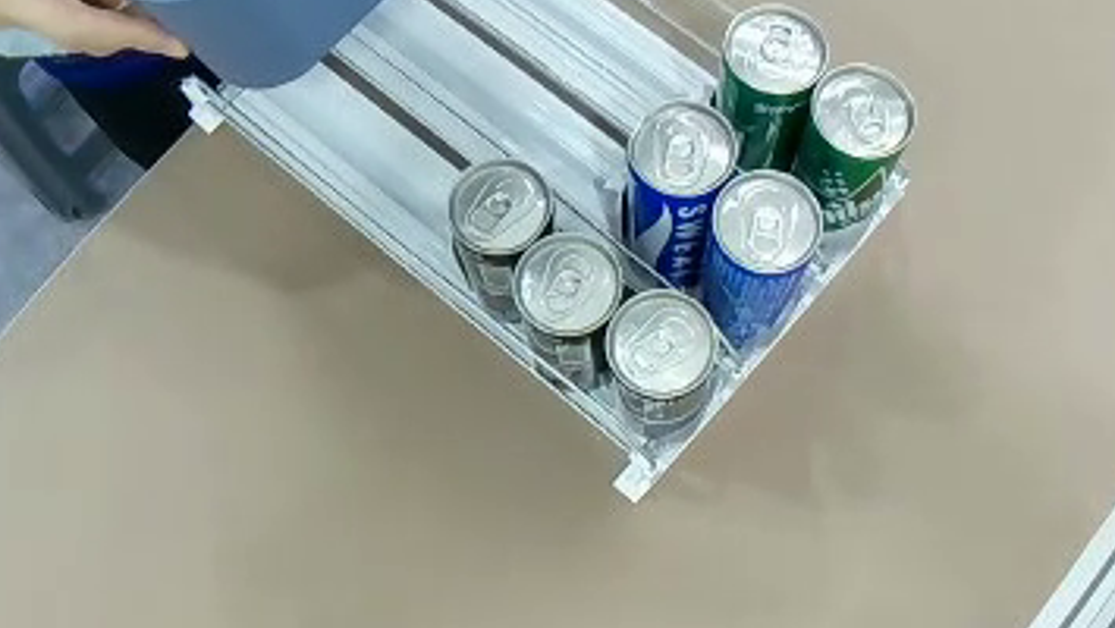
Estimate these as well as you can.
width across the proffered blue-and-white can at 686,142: 4.0 cm.
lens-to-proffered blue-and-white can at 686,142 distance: 51.6 cm.
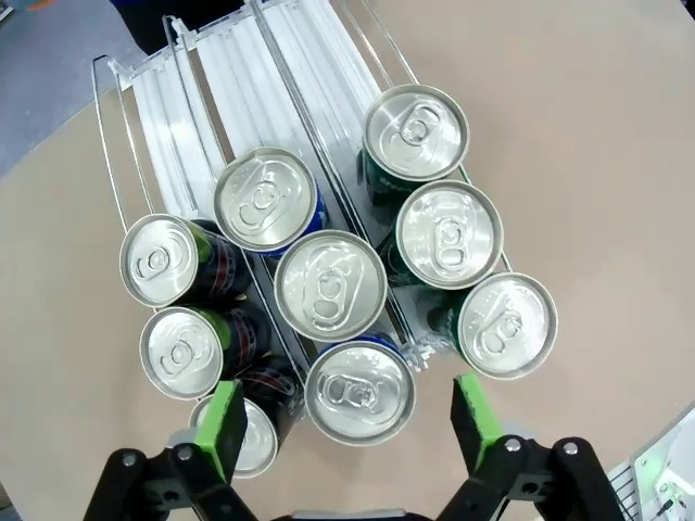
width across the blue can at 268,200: 5.1 cm.
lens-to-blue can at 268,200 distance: 18.2 cm.
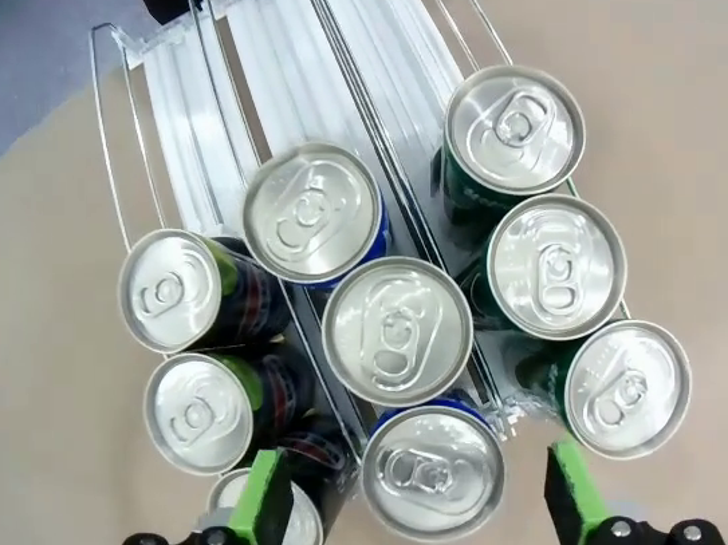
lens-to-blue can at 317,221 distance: 16.6 cm.
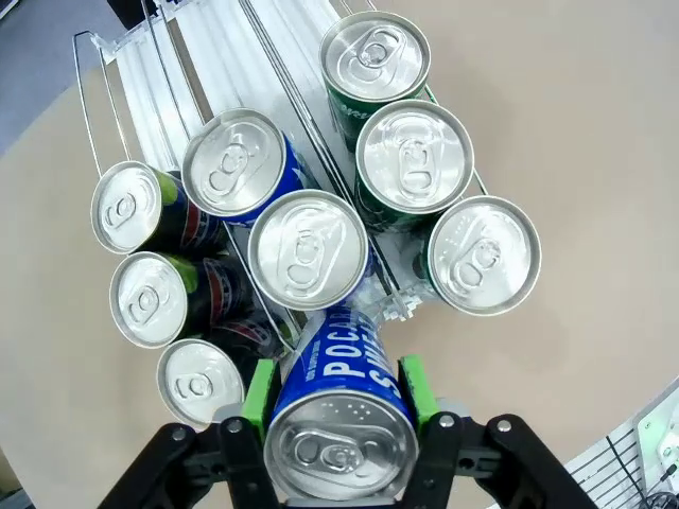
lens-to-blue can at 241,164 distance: 16.4 cm.
